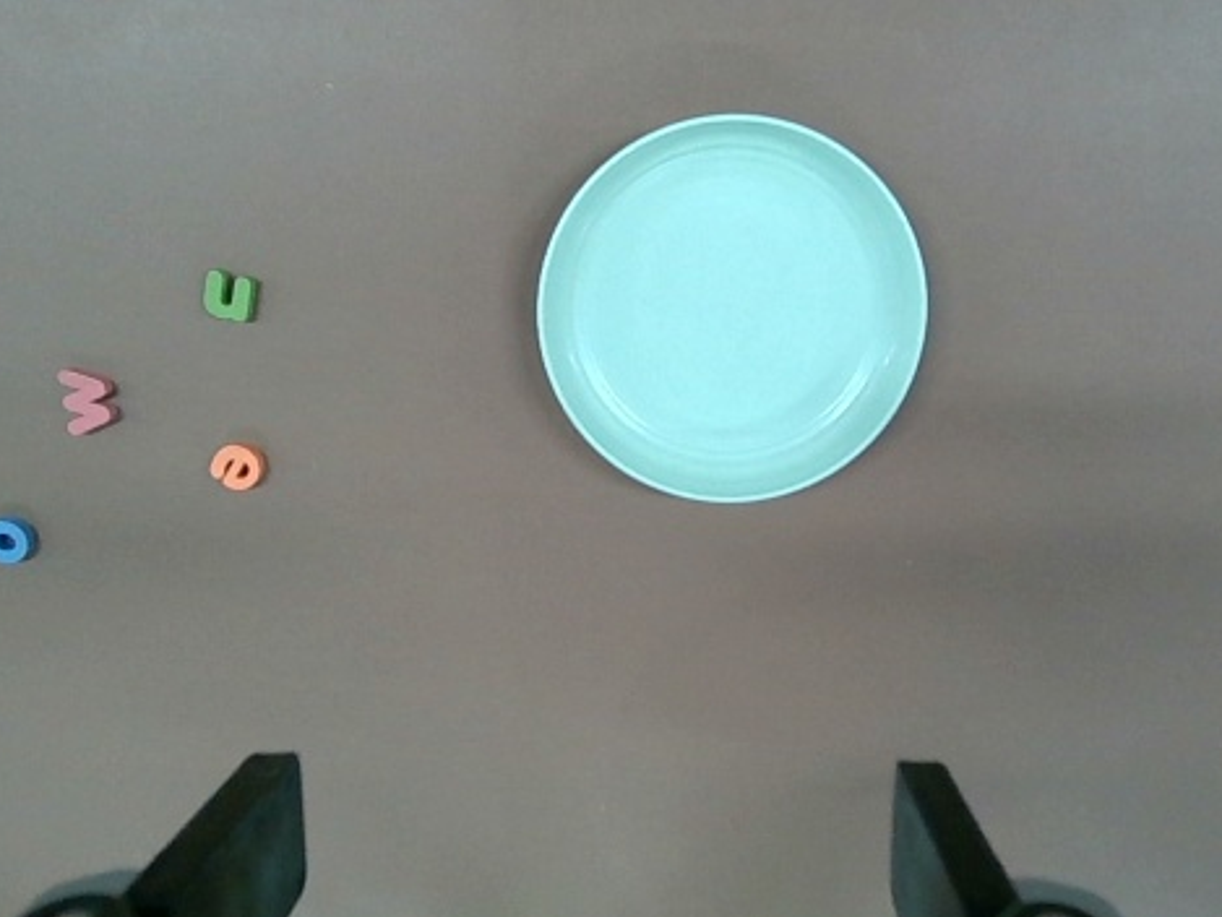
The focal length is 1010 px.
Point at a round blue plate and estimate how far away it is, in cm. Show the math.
Position in the image: (733, 282)
Edge pixels: (538, 308), (926, 308)
Size in the image = 926 - 538 = 388 px
Actual size ~ 19.8 cm
Depth = focal length * actual size / size in the image = 1010 * 19.8 / 388 = 51.5 cm
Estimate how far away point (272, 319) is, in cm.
53.4
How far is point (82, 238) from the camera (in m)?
0.521
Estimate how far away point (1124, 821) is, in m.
0.622
